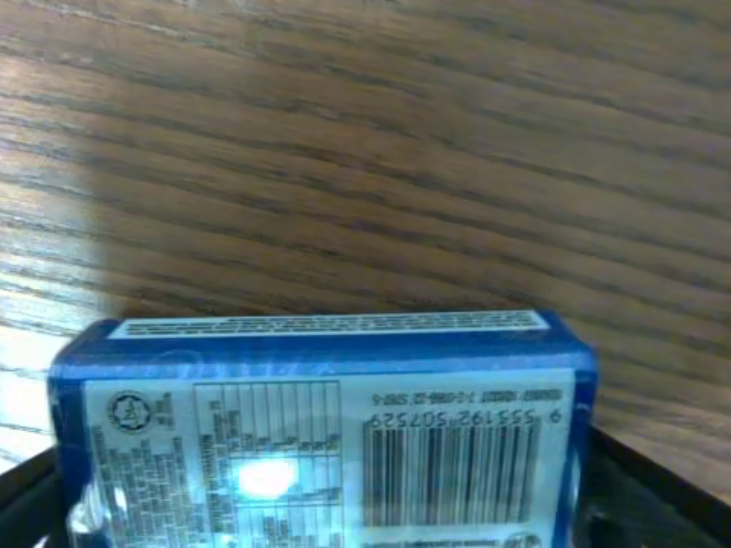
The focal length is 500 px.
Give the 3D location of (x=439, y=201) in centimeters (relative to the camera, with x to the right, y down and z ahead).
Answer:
(1.2, -1.2, 8.4)

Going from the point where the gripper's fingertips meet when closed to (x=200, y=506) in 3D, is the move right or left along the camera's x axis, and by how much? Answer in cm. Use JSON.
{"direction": "left", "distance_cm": 1.9}

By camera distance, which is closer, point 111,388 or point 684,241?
point 111,388

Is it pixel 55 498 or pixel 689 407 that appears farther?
pixel 689 407

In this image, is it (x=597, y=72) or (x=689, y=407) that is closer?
(x=597, y=72)

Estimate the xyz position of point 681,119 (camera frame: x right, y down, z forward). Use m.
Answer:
(0.051, -0.025, 0.081)

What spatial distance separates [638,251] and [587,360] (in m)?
0.028

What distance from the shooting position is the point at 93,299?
8.6 centimetres

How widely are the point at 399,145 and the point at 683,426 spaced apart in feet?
0.260

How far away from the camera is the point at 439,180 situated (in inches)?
3.26

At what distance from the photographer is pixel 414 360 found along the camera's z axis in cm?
7.1

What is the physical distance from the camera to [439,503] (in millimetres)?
76

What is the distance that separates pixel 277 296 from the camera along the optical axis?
0.087 metres

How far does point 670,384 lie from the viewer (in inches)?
3.81

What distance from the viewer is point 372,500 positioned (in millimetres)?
75

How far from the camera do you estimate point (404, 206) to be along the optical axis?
8.4cm

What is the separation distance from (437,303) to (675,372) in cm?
4.8

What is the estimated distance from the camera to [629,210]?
86 millimetres

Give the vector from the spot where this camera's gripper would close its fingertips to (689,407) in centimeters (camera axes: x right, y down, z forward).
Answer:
(6.9, -0.8, 0.4)

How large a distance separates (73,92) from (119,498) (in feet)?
0.207

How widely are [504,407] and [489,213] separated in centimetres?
3.2

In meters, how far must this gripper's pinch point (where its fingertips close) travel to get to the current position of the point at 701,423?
0.072

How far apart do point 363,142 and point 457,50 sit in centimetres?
2.0

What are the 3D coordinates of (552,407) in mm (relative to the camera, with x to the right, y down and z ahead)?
(27, 19, 72)
